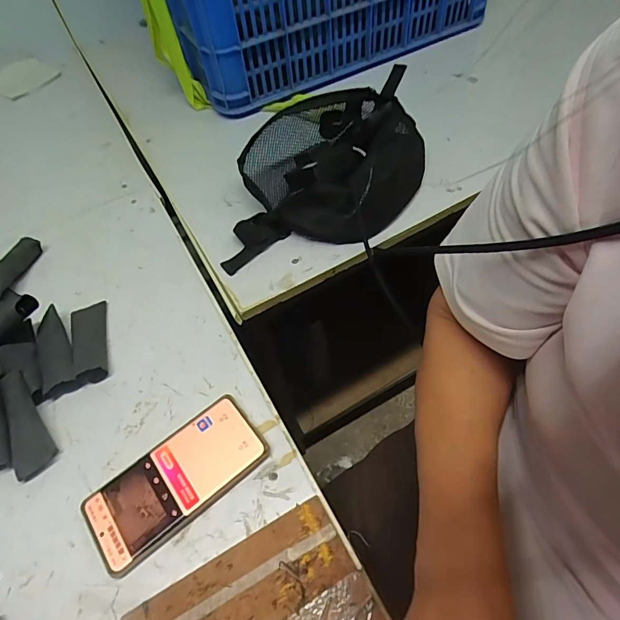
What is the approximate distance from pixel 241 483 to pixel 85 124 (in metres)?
0.672

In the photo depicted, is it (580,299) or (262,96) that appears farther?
(262,96)

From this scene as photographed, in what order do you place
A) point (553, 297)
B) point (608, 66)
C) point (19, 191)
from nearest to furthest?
point (608, 66)
point (553, 297)
point (19, 191)

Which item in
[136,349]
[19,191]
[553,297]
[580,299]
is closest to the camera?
[580,299]

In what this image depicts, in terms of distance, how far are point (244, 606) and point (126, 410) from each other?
0.217 meters

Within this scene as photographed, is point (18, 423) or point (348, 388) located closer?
point (18, 423)

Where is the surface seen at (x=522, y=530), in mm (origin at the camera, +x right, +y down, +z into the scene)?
(155, 161, 304)

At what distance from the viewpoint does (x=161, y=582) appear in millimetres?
341

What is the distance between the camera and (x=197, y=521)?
0.364 meters

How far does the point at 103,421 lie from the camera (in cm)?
42.6

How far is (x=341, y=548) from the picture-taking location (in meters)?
0.335

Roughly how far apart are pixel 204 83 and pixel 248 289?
1.436ft

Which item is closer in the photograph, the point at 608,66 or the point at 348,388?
the point at 608,66

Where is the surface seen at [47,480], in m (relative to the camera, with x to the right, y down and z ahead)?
(-0.250, 0.162, 0.396)

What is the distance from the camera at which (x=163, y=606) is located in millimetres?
322

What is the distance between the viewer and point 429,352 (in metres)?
0.323

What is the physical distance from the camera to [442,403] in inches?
11.30

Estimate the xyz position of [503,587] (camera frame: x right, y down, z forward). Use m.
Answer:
(0.097, 0.140, 0.210)

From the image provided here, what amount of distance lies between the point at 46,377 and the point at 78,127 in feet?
1.602

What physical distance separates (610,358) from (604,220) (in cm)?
6.4

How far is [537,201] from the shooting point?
206mm

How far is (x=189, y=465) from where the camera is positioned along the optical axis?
381 millimetres

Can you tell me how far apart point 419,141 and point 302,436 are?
0.717 meters
